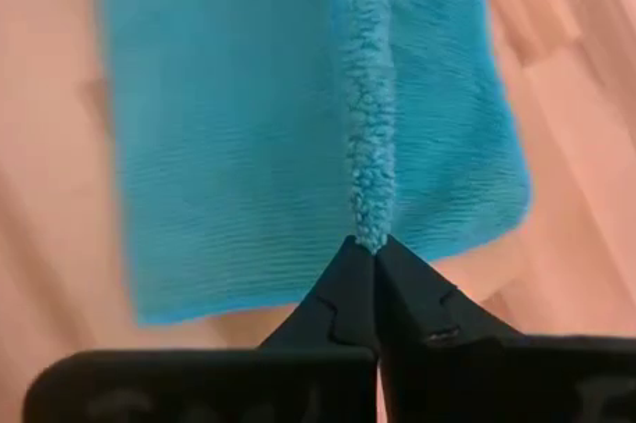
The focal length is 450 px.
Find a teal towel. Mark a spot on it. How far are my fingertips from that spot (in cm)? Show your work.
Where the fingertips would meet: pixel (360, 251), depth ~ 10.9 cm
Teal towel: pixel (313, 124), depth ~ 16.2 cm
Ahead = object depth - fingertip depth = 16.2 - 10.9 = 5.3 cm
Right of the fingertips ~ -1.2 cm
Down from the fingertips ~ -3.6 cm
Straight-line distance = sqrt(ahead**2 + right**2 + down**2) = sqrt(5.3**2 + (-1.2)**2 + (-3.6)**2) = 6.5 cm
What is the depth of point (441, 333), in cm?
6.2
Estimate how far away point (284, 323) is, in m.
0.065
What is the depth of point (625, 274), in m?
0.221
